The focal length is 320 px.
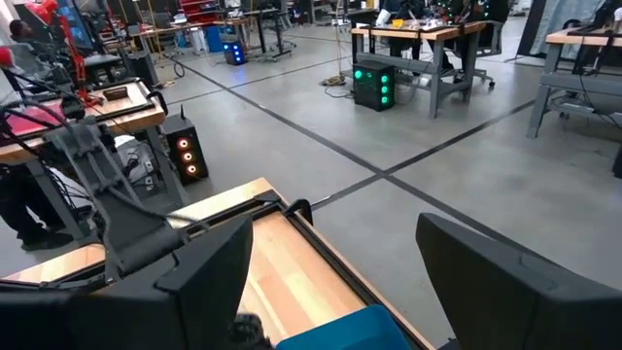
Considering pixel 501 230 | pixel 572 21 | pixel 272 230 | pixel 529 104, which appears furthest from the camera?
pixel 529 104

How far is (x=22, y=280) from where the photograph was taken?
737 mm

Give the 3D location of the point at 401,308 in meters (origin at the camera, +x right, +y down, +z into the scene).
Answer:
(0.442, 0.653, 1.507)

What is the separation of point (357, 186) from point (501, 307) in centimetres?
237.6

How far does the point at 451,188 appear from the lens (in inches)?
89.64

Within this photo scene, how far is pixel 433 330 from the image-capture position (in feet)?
4.588

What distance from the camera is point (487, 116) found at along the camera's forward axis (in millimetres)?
3250

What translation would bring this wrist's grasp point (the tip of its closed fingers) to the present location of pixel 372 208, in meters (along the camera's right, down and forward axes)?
(0.423, 0.229, 2.062)

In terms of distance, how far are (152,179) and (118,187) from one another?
2.313m

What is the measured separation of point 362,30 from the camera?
12.011 feet

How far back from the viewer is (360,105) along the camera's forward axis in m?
3.889

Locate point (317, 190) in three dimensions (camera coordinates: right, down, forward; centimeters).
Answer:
(6.0, 13.6, 243.5)

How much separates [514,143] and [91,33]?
3727 millimetres

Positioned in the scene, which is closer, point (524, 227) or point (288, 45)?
point (524, 227)

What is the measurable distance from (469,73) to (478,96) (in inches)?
14.75

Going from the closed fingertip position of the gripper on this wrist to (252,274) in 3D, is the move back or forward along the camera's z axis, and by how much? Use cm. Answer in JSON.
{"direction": "forward", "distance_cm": 57.0}

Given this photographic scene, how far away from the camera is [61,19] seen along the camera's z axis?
197.5cm

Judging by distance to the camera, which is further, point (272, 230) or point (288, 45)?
point (288, 45)

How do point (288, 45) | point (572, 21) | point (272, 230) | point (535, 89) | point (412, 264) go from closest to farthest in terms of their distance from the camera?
point (272, 230) < point (412, 264) < point (572, 21) < point (535, 89) < point (288, 45)

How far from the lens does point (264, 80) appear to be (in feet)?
17.355

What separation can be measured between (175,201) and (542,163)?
2782 millimetres

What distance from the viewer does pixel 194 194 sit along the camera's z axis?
253.6 cm

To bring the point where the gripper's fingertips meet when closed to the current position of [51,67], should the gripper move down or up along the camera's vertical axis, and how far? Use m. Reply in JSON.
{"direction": "up", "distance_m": 0.718}

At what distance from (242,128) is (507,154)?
264.4 centimetres

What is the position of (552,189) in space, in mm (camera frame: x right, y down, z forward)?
(1665, 115, 2145)

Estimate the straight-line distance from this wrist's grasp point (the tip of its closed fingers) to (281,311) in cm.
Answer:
54.6

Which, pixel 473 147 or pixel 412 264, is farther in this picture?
pixel 473 147
